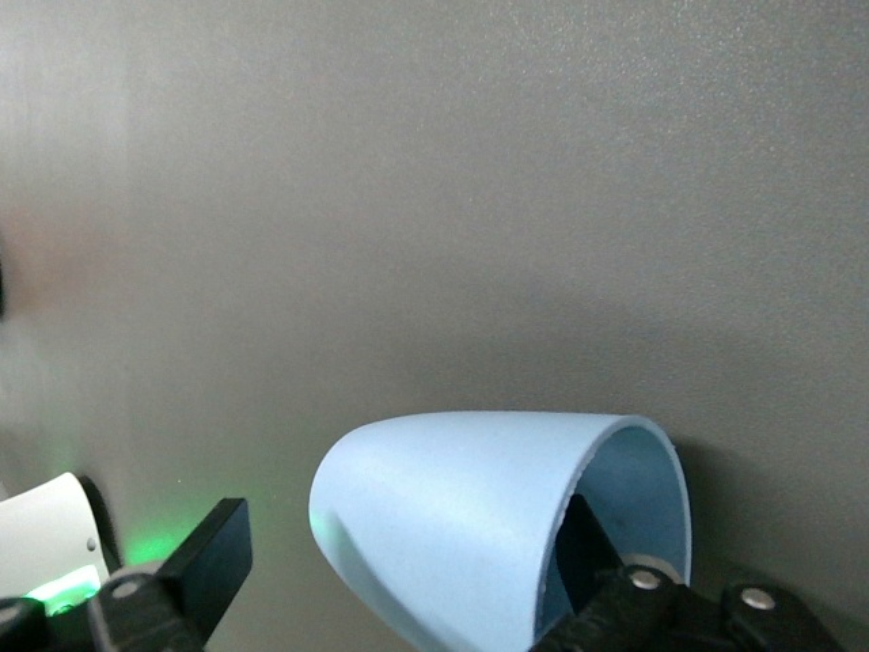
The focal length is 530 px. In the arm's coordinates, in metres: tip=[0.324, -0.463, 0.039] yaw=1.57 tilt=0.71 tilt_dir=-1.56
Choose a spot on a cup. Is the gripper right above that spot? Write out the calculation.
Cup: at (503, 523)
Going straight down, the gripper lands at: (405, 530)
Gap right in the picture: about 0.051 m
Gap up in the picture: about 0.026 m
Picture right, in the arm's axes = (cos(yaw), sin(yaw)) = (cos(1.57), sin(1.57)) = (0.001, 1.000)
Picture up, in the arm's axes = (-sin(yaw), cos(yaw)) = (-1.000, 0.001)
Move = gap right * picture right + gap up * picture up = 0.051 * (0.001, 1.000) + 0.026 * (-1.000, 0.001) = (-0.026, 0.051) m
Target = tip + move = (0.324, -0.463) + (-0.026, 0.051) = (0.298, -0.412) m
Length of the move = sqrt((-0.026)^2 + 0.051^2) = 0.057 m
Lined up (within 0.02 m)? 0.057 >= 0.02, so no
